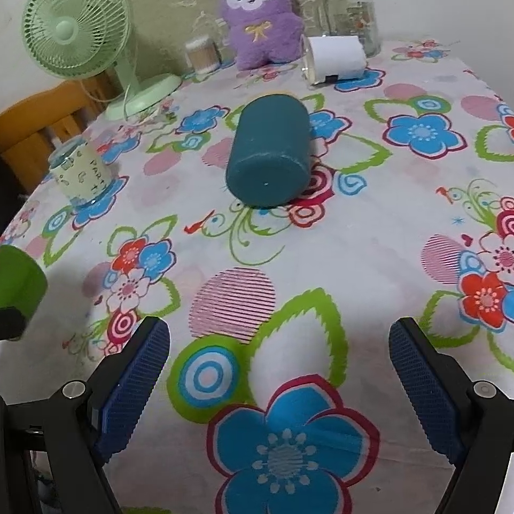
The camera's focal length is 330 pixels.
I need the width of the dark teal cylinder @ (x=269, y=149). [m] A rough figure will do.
approx. 0.06 m
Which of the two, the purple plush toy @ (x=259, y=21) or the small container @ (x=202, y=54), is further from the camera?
the small container
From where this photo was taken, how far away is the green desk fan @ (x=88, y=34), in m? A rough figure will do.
approx. 0.40 m
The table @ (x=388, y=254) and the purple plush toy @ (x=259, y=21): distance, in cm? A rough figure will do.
approx. 47 cm
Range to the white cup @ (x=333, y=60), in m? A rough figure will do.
approx. 0.37 m
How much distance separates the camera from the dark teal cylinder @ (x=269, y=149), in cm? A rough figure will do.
approx. 22 cm
